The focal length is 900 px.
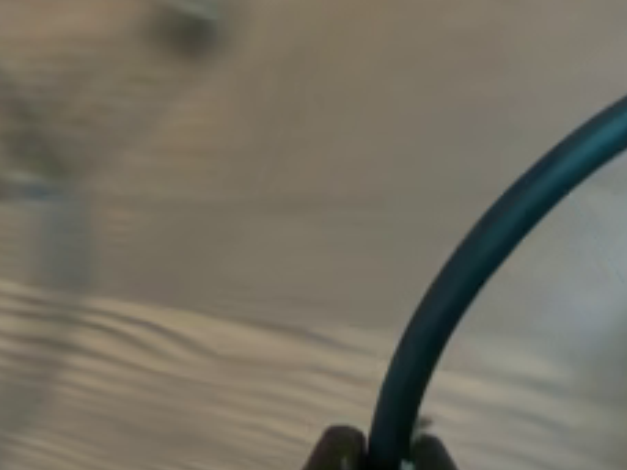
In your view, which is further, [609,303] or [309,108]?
[309,108]

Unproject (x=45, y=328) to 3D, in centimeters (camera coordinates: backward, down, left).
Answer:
(-33.5, 3.3, 9.5)

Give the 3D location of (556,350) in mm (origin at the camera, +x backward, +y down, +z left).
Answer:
(-256, 33, -71)

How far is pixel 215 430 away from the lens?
299 mm

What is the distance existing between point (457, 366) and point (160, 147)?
13.4 centimetres

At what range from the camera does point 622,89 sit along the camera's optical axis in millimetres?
259

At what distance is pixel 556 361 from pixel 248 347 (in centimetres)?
10.0

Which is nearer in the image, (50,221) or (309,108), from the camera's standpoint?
(309,108)

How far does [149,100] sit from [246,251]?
72mm

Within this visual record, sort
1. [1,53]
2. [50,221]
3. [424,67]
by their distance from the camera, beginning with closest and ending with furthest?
1. [424,67]
2. [50,221]
3. [1,53]

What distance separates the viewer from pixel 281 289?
0.973 ft

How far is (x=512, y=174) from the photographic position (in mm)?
269

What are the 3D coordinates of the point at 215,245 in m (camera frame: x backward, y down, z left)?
(-0.310, 0.003, 0.032)

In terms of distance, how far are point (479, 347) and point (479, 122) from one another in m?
0.07

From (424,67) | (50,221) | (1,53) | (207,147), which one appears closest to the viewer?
(424,67)

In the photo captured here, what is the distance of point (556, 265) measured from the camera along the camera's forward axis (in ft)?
0.85

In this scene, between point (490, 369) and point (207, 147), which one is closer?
point (490, 369)

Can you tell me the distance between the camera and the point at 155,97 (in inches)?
13.03

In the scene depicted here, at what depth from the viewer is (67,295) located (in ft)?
1.09

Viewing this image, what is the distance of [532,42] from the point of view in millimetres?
273

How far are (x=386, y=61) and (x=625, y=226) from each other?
96mm

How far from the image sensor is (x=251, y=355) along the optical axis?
0.977 ft

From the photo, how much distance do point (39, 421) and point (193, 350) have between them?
0.216 ft
